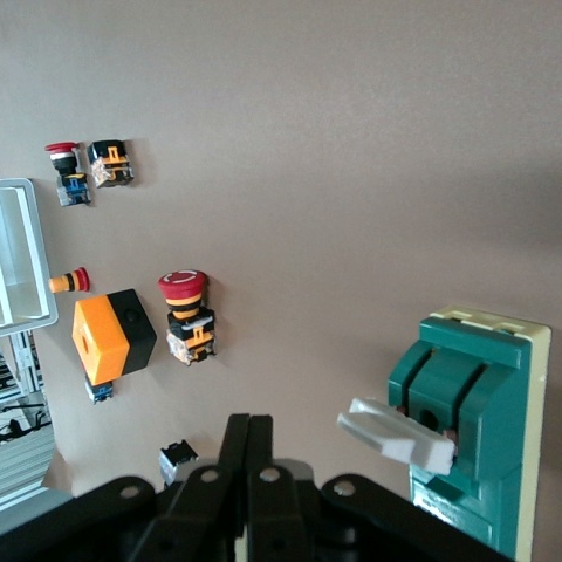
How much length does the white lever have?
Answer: 3.8 cm
